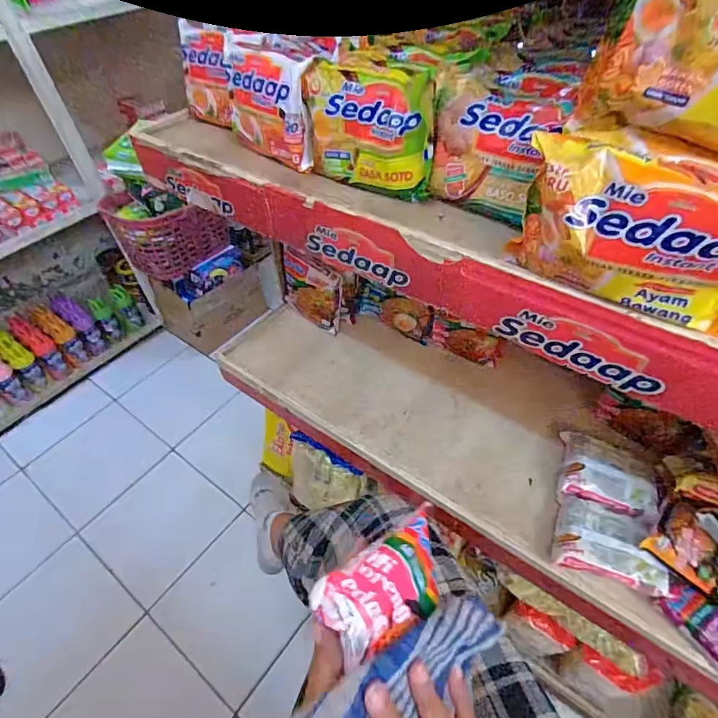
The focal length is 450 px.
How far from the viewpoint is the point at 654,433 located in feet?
2.170

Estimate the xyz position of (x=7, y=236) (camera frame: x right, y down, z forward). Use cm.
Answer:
(-94.9, -33.1, 121.2)

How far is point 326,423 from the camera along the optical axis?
740 millimetres

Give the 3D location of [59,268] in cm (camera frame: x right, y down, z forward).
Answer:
(-118.2, -35.6, 177.3)

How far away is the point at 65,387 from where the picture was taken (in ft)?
4.883

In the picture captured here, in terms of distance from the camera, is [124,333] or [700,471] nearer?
[700,471]

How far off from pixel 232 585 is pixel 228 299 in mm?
870

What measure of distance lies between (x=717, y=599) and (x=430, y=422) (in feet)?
1.337

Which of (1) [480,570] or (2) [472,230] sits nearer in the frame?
(2) [472,230]

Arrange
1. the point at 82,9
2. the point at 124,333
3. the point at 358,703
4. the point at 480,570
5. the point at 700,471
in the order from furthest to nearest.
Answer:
1. the point at 124,333
2. the point at 82,9
3. the point at 480,570
4. the point at 700,471
5. the point at 358,703

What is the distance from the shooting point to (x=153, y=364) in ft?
5.082

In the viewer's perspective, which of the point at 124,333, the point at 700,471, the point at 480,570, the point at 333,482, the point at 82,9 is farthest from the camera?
the point at 124,333

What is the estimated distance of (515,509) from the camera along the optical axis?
0.627 m

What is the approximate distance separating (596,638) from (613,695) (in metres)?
0.207

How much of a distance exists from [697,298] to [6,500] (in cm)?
158.7

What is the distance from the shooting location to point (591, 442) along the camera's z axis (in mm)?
671

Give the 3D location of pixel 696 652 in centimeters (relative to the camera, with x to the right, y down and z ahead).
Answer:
(37.7, 32.8, 50.2)

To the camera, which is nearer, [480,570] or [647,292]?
[647,292]

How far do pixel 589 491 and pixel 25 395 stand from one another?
5.141 ft

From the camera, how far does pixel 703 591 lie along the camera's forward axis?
0.511m

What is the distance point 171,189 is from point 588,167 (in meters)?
0.485

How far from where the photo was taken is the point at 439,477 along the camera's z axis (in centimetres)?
66.9

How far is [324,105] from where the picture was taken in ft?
1.349
